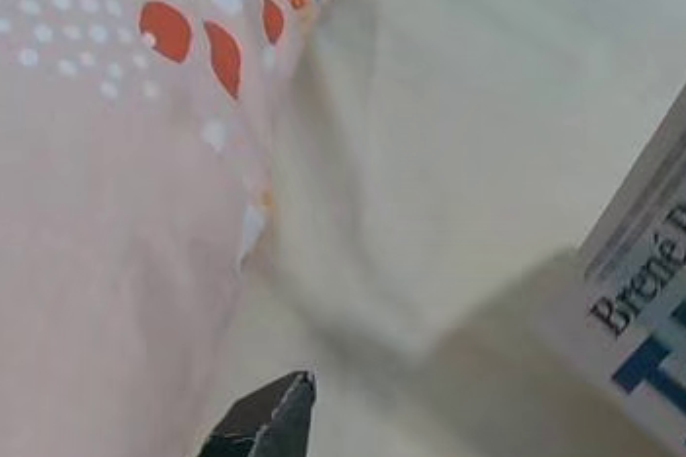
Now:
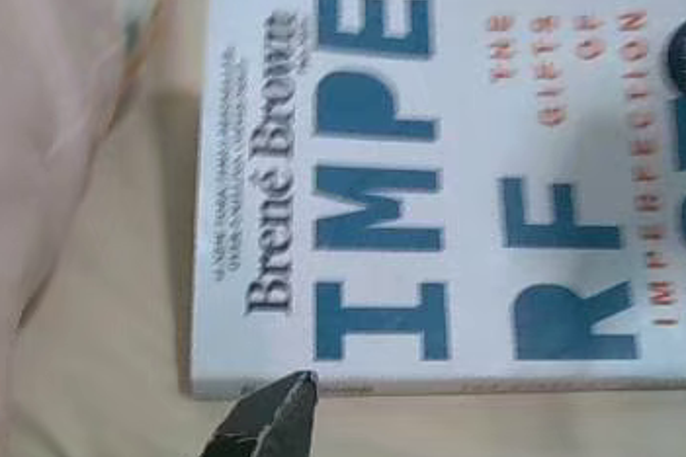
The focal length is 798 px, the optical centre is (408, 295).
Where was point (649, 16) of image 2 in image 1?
hidden
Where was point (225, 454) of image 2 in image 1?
on the gripper
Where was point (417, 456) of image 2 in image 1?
out of view
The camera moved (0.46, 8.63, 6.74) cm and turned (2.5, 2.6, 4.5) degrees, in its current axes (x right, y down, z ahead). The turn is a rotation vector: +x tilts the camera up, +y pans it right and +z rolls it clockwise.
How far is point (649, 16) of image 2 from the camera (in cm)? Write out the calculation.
Same point in image 1: hidden, so can't triangulate
Depth ≈ 26.8 cm
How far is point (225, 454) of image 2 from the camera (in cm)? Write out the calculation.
Same point in image 1: it moves with the camera, so can't triangulate
Depth ≈ 8.7 cm
